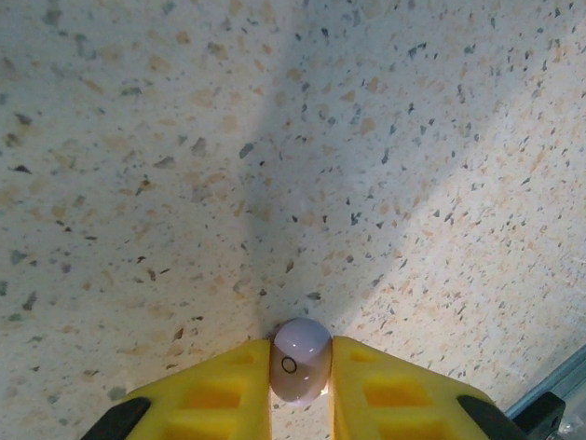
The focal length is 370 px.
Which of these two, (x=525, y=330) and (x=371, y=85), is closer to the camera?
(x=371, y=85)

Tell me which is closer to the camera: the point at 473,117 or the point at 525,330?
the point at 473,117

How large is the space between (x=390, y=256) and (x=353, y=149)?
0.036 meters

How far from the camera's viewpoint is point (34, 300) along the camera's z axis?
2.48 inches

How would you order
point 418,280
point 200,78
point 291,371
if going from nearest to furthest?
point 200,78
point 291,371
point 418,280

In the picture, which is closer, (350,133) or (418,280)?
(350,133)

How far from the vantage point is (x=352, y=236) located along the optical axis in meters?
0.094

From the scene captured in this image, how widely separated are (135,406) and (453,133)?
9.6 cm

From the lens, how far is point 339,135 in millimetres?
81

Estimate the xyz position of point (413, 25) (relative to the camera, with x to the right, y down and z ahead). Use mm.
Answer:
(26, -43, 79)

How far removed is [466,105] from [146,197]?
0.273 ft

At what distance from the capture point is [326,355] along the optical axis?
0.086 metres

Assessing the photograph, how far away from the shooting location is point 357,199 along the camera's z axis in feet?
0.295

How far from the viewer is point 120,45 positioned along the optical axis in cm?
5.6

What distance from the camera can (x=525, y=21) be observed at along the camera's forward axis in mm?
96

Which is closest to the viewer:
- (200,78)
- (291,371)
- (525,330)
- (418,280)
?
(200,78)

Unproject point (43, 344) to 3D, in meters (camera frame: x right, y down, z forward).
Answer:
(-0.046, 0.023, 0.067)

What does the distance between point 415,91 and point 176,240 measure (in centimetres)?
6.4

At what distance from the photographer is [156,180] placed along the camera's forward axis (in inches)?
2.58

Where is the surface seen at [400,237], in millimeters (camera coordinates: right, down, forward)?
(30, 5, 103)

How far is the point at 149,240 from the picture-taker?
6.9 centimetres

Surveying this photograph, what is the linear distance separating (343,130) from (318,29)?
0.021 m
